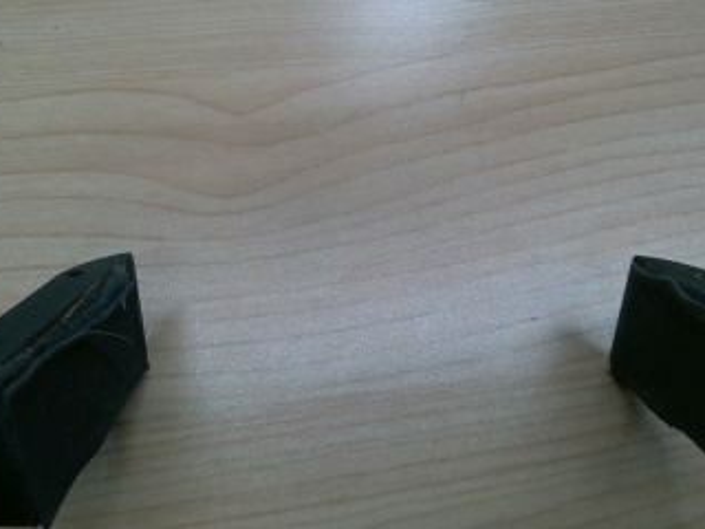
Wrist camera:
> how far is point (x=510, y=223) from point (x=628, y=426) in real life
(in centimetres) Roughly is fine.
6 cm
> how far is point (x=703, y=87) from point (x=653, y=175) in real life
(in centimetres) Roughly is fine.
4 cm
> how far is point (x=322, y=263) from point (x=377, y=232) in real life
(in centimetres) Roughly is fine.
2 cm
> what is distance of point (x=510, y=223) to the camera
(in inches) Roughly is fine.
5 in
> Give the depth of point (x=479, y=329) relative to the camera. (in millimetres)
121 mm
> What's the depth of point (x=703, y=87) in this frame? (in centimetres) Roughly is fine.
16 cm
